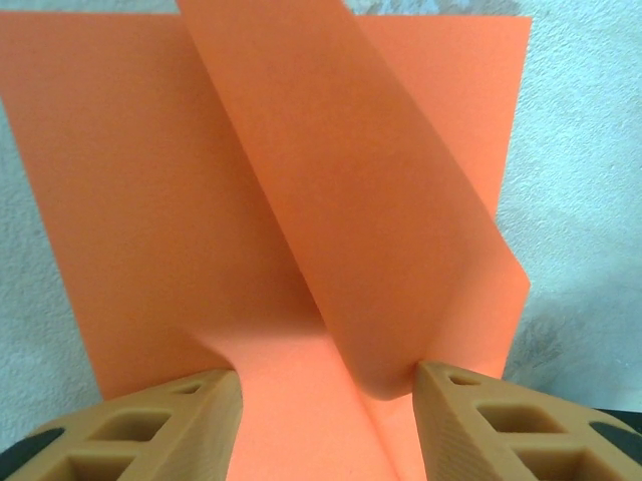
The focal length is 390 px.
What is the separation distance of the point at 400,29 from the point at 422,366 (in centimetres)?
7.0

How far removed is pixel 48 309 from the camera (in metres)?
0.070

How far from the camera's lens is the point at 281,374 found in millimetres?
93

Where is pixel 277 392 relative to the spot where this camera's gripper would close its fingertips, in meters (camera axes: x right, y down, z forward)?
(-0.010, 0.004, 0.002)

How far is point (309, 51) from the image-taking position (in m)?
0.068

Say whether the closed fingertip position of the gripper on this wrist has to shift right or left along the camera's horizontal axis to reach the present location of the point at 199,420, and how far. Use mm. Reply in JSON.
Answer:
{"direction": "left", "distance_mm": 22}

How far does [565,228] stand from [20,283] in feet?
0.446

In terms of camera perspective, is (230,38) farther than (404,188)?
No

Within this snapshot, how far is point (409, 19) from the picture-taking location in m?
0.074

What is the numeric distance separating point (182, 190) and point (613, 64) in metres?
0.110

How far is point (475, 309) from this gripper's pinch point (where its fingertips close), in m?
0.042

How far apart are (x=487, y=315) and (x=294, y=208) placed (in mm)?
59

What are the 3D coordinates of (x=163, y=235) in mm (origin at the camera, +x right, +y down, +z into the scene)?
(-28, 0, 72)

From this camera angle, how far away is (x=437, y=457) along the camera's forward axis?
0.252ft

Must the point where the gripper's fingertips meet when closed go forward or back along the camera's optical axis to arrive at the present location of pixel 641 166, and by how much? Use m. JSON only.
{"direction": "forward", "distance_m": 0.025}

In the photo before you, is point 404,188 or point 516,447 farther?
point 404,188

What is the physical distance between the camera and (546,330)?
13.4 cm

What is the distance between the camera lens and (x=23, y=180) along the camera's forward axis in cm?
6.1

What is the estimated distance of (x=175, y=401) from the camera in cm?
7.3

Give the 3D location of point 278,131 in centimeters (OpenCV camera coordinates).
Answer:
(-0.7, -1.9, 7.0)

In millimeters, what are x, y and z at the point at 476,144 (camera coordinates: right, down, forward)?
(37, -22, 91)

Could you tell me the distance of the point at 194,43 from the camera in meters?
0.062

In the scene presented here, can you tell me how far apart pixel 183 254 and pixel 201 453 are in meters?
0.037

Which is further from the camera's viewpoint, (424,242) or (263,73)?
(424,242)
